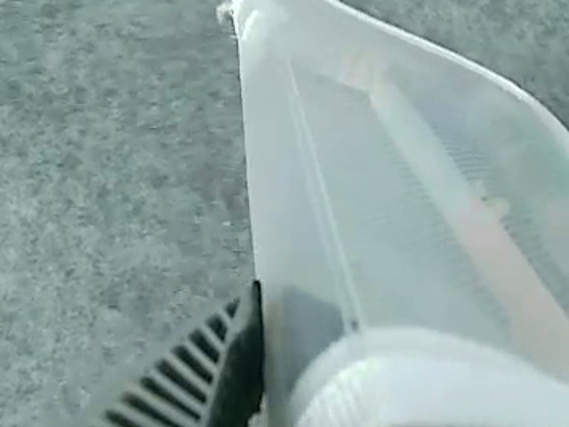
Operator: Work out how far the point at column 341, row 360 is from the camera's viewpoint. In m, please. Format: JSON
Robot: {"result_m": 0.104}
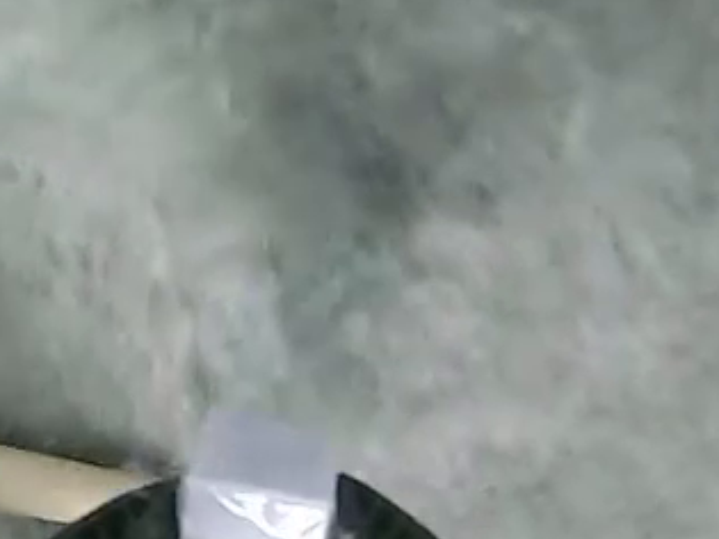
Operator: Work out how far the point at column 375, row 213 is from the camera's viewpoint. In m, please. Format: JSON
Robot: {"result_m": 0.163}
